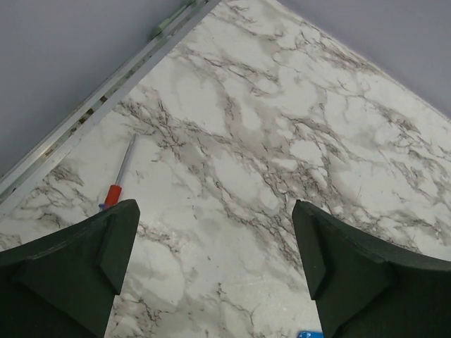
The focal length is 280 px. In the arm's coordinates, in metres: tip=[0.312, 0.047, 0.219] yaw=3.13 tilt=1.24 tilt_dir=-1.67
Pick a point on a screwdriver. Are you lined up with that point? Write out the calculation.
Screwdriver: pixel (115, 190)
Going straight down, the gripper lands at: (180, 245)
Offset right in the image ≈ -0.082 m
Offset up in the image ≈ 0.060 m
Image right, in the arm's axes = (cos(yaw), sin(yaw)) = (cos(3.13), sin(3.13)) = (-1.000, 0.012)
Image up, in the arm's axes = (-sin(yaw), cos(yaw)) = (-0.012, -1.000)
Move = offset right * image right + offset up * image up = -0.082 * (-1.000, 0.012) + 0.060 * (-0.012, -1.000) = (0.081, -0.061) m
Target = tip + move = (0.312, 0.047) + (0.081, -0.061) = (0.393, -0.014) m
Distance to move = sqrt(0.081^2 + (-0.061)^2) = 0.101 m
Lined up (within 0.02 m)? 0.101 >= 0.02, so no
